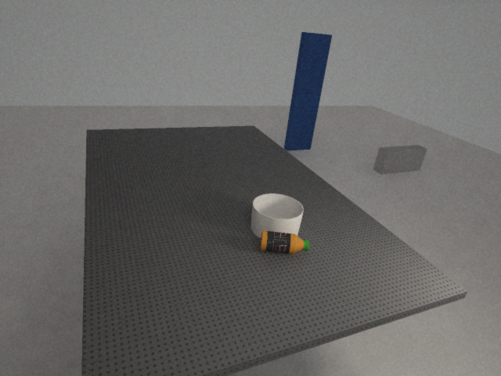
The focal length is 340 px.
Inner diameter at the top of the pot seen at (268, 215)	16.3cm
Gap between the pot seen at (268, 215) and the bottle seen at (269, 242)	0.8cm
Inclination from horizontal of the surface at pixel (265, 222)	89 deg
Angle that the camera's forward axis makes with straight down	63 deg
